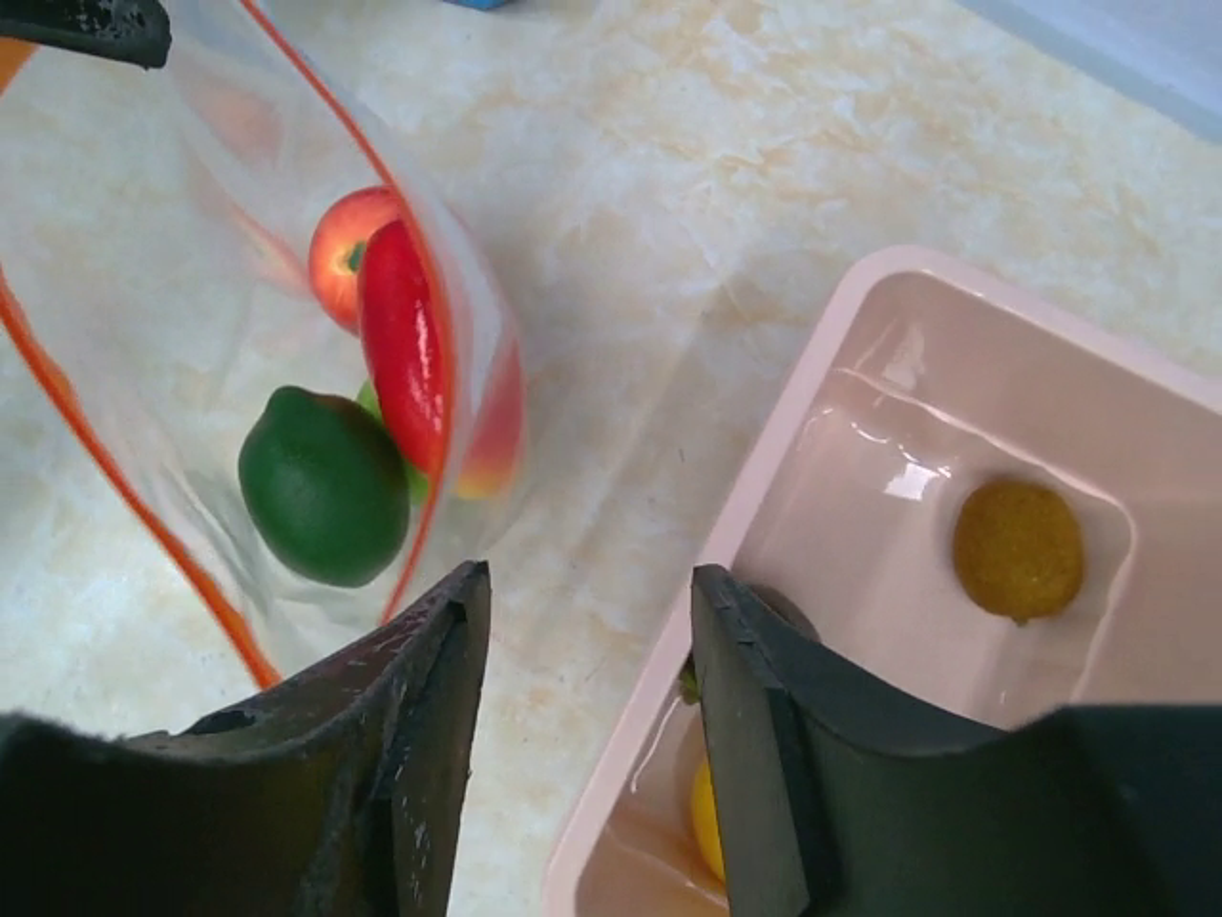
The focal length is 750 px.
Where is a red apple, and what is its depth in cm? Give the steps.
Location: (363, 211)
Edge pixels: (325, 310), (370, 188)
Size in pixels = √((370 − 325)² + (310 − 188)²) = 130 px
Actual size ≈ 5.9 cm
Depth = focal length × actual size ÷ size in pixels = 750 × 5.9 ÷ 130 = 34.0 cm
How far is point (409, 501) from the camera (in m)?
0.319
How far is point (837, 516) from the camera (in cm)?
41.2
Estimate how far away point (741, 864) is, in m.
0.097
